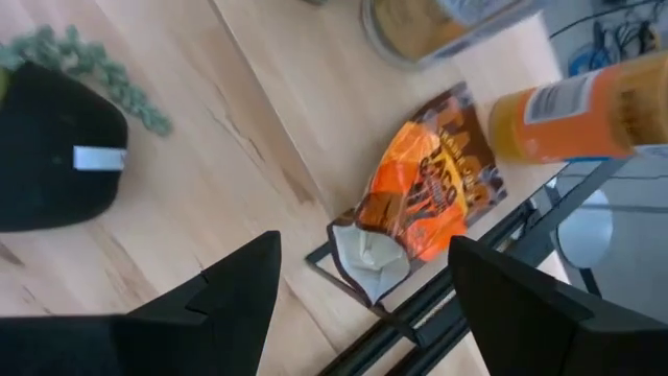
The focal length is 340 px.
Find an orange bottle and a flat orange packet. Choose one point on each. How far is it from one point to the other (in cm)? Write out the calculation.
Orange bottle: pixel (585, 115), depth ≈ 16.0 cm
Flat orange packet: pixel (428, 204), depth ≈ 19.0 cm
Gap across the image ≈ 8.0 cm
Depth gap = 19.0 − 16.0 = 3.0 cm
Straight-line distance = √(gap across the image² + depth gap²) = √(8.0² + 3.0²) = 8.5 cm
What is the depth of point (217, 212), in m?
0.296
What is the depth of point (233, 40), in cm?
16.2
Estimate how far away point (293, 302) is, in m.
0.324
